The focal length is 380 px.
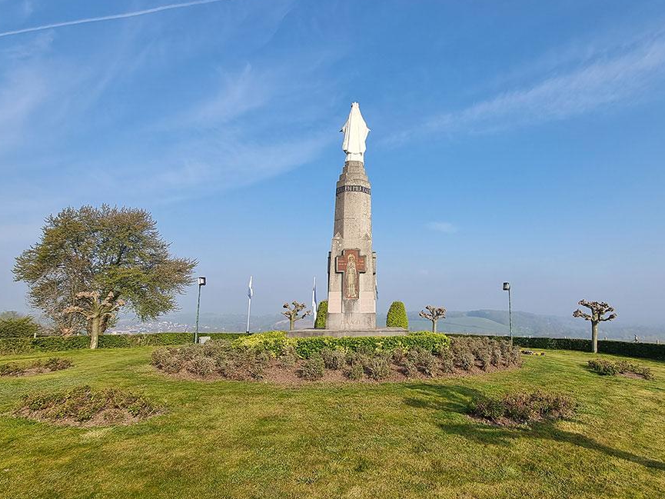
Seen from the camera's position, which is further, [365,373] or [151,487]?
[365,373]

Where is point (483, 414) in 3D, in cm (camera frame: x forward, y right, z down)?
(993, 398, 435)

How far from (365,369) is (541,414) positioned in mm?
6506

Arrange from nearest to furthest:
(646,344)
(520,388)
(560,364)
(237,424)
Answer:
(237,424) → (520,388) → (560,364) → (646,344)

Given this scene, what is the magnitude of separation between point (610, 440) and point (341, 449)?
6216 mm

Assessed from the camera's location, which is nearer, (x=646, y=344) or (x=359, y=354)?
(x=359, y=354)

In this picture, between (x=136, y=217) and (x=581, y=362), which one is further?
(x=136, y=217)

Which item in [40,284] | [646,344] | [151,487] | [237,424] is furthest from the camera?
[40,284]

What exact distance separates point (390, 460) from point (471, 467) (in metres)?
1.51

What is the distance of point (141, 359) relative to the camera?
2125cm

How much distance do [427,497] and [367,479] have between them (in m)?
1.11

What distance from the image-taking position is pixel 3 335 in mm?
31906

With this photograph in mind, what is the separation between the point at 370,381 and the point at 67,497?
382 inches

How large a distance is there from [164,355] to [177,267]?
25644mm

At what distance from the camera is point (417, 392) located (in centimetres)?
1249

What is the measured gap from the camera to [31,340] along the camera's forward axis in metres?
28.4

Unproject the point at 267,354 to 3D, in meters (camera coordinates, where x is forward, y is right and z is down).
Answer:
(15.99, -2.69, 4.39)

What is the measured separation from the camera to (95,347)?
3172cm

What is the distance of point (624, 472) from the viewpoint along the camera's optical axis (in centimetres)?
706

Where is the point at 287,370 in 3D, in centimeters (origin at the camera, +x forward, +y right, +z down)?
(1502, -177, 479)

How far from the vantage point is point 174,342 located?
35.8m

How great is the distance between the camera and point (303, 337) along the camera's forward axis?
17405mm

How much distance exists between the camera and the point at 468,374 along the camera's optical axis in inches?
604
